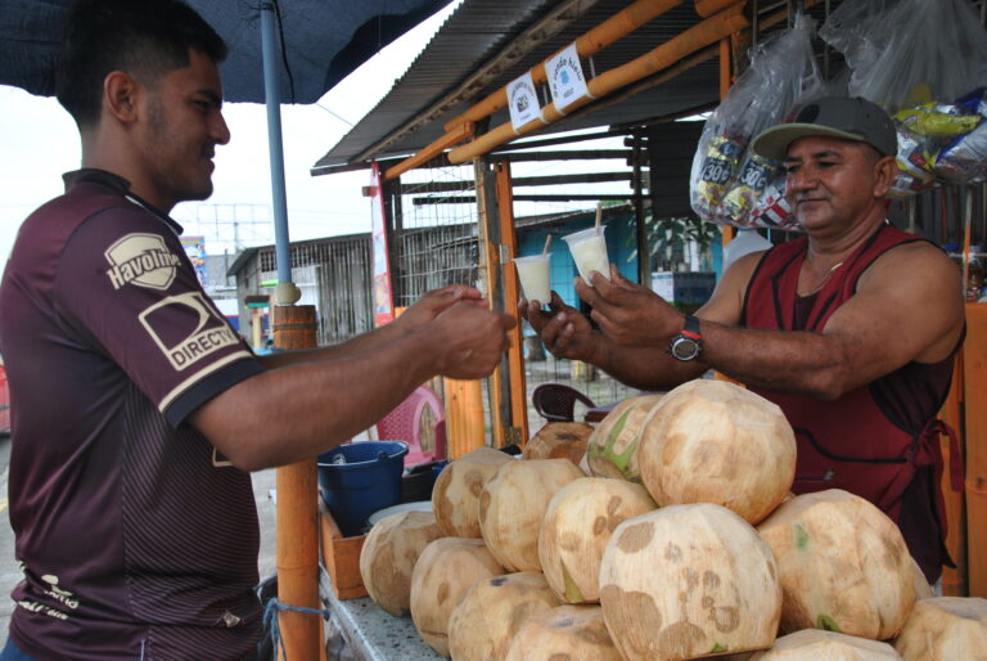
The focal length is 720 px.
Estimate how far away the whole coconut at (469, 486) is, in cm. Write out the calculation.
Opposite edges: (484, 447), (447, 536)
Real size ≈ 27.0 cm
Size in pixels = √((484 − 447)² + (536 − 447)²) = 96 px
Distance = focal length × real size / size in pixels = 720 × 27.0 / 96 = 202.5 cm
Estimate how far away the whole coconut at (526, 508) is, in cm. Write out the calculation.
Opposite edges: (531, 459), (531, 571)
Real size ≈ 26.7 cm
Size in pixels = 571 − 459 = 112 px
Distance = focal length × real size / size in pixels = 720 × 26.7 / 112 = 171.6 cm
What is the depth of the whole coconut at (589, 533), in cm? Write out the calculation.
Opposite edges: (637, 484), (562, 602)
Real size ≈ 28.1 cm
Size in pixels = √((637 − 562)² + (602 − 484)²) = 140 px
Distance = focal length × real size / size in pixels = 720 × 28.1 / 140 = 144.5 cm
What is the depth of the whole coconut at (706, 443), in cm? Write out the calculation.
Opposite edges: (636, 451), (797, 451)
Real size ≈ 30.9 cm
Size in pixels = 797 − 636 = 161 px
Distance = focal length × real size / size in pixels = 720 × 30.9 / 161 = 138.2 cm
